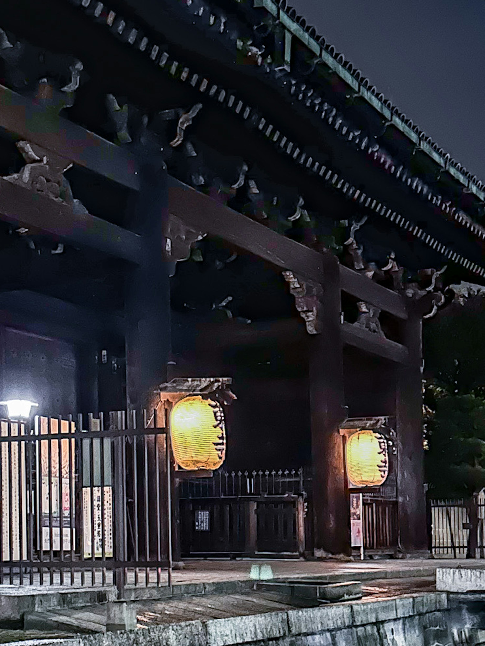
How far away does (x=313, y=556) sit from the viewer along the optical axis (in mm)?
19094

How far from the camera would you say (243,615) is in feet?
31.0

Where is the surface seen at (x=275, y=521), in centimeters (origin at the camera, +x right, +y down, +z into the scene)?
(55, 326, 1963)

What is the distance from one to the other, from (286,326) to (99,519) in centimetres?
896

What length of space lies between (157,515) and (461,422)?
1631 cm

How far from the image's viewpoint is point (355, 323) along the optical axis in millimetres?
20375

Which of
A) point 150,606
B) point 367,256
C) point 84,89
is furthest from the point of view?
point 367,256

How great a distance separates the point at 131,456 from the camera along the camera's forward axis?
35.3ft

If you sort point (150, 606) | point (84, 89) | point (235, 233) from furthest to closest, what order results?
point (235, 233) → point (84, 89) → point (150, 606)

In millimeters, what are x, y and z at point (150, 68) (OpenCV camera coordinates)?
(-987, -2732, 12722)

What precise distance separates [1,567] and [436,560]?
36.0ft

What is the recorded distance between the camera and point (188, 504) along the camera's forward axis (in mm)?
20726

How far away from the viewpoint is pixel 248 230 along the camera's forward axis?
1659cm

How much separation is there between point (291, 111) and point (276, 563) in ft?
23.5

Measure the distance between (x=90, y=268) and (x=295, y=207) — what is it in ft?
13.4

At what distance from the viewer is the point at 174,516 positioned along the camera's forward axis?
38.0 ft

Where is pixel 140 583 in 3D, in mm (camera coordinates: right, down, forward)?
(-936, 2408, 11077)

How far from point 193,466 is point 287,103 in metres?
4.51

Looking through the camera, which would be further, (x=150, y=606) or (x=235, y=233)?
(x=235, y=233)

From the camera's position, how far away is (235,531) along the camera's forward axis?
20.0 meters

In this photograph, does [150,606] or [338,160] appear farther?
[338,160]

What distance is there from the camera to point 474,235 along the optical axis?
2031cm
